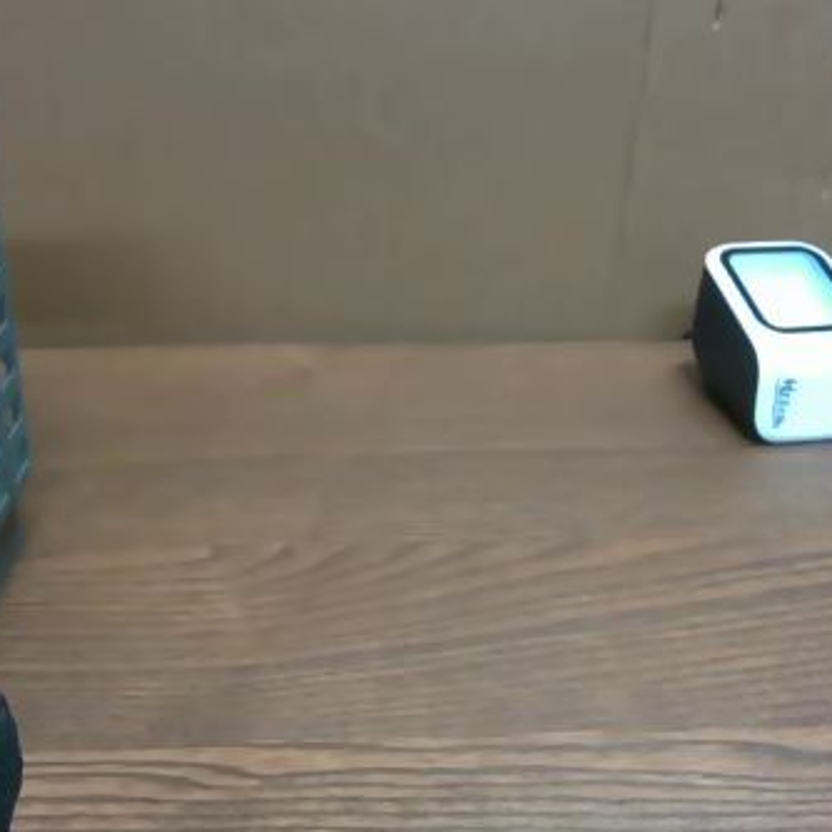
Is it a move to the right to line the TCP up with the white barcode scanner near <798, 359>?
yes

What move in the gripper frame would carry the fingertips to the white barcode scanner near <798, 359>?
8.3in right; 3.3in down; 14.4in forward

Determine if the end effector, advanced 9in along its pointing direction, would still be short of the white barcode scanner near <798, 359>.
yes

